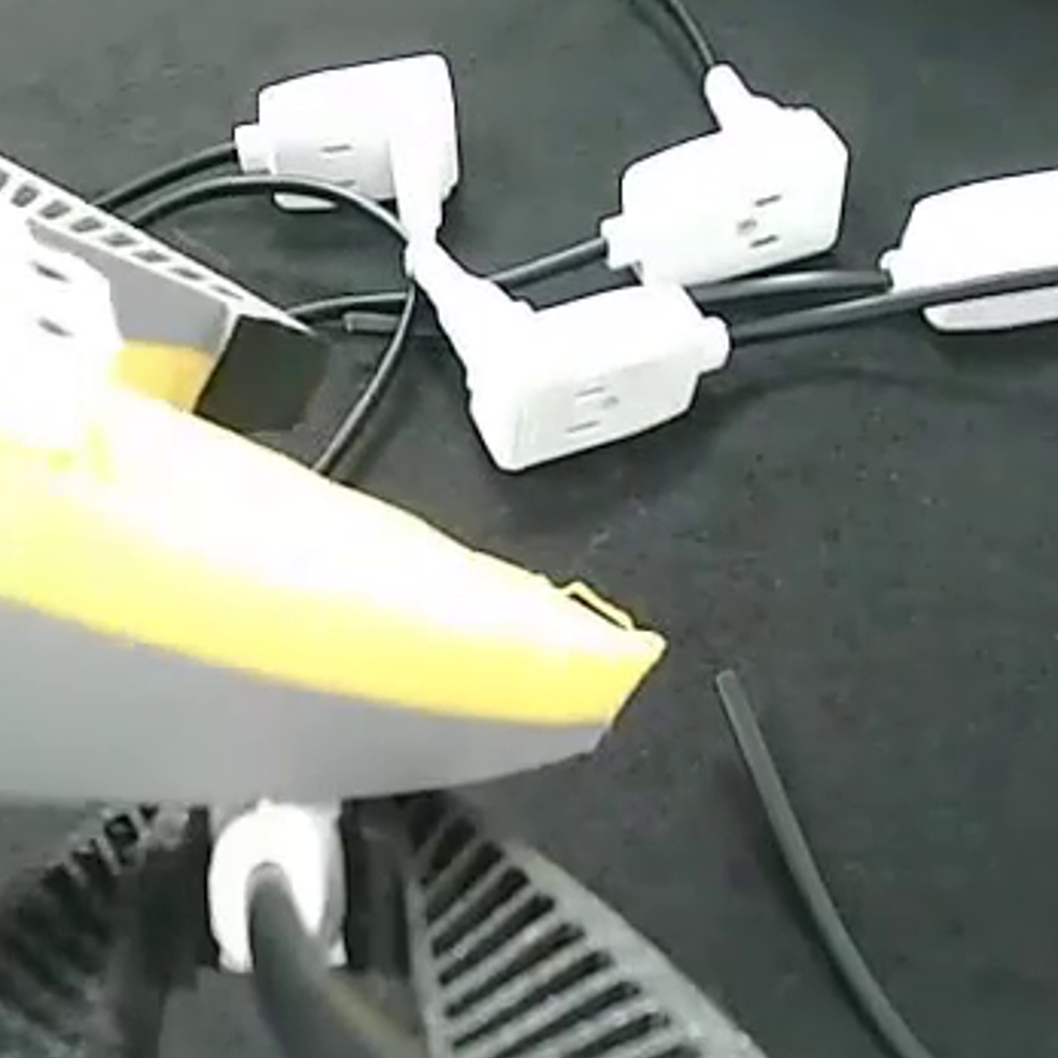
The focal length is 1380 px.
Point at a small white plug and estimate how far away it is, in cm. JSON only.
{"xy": [373, 129], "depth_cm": 34.7}
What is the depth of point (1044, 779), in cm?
25.7
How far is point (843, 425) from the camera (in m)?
0.305
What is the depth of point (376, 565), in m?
0.094
